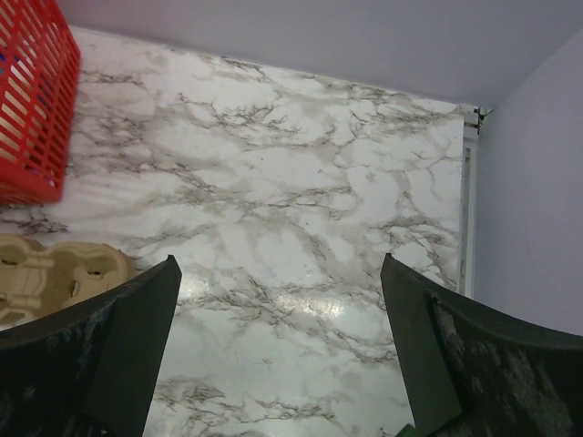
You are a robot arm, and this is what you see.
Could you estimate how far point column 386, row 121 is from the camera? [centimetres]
roughly 57.7 cm
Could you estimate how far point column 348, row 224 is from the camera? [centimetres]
roughly 52.6 cm
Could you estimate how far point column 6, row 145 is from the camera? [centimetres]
roughly 37.6 cm
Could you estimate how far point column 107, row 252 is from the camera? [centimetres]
roughly 42.4 cm
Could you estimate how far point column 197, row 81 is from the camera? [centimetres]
roughly 57.2 cm
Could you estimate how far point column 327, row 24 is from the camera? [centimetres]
roughly 48.9 cm
